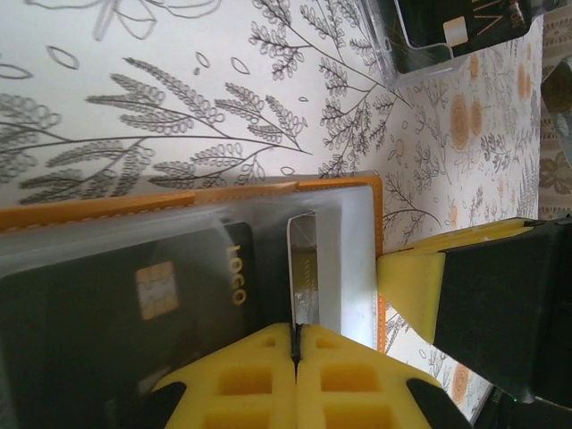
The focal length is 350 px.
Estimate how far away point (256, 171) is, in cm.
11.2
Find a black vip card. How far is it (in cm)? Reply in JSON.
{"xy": [96, 326], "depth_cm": 6.7}
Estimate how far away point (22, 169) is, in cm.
6.8
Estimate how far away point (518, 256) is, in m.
0.11
